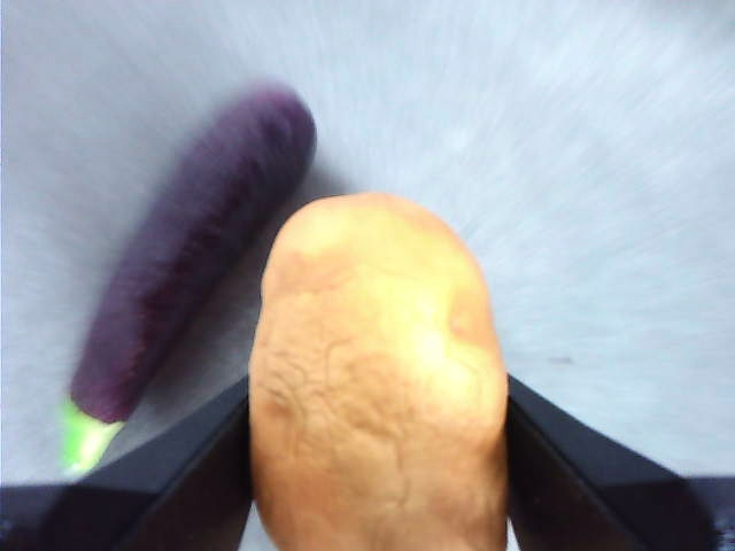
(1) Does the potato at (379,380) fail to be farther from the lens than the eggplant at (196,264)? Answer in JSON.
Solution: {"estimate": "yes"}
(2) Which direction, left or right, would a camera pan that heads away from the eggplant at (196,264)? Answer in JSON.
Solution: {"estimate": "right"}
(3) Of right or left, which half of the picture contains the eggplant at (196,264)? Answer in JSON.
Solution: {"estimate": "left"}
(4) Suppose one were moved onto the camera's line of sight to the other, both keeping their distances. Which of the eggplant at (196,264) or the potato at (379,380) would be blocked? Answer in JSON.
Solution: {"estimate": "the eggplant"}
(5) With image rows numbered from the top starting at zero, is the row number of the eggplant at (196,264) larger than that of the potato at (379,380)? Answer in JSON.
Solution: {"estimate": "no"}
(6) In pixel coordinates with the origin at the top-left and y increasing downward, which has the smaller y value: the eggplant at (196,264) or the potato at (379,380)? Answer in JSON.
Solution: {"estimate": "the eggplant"}
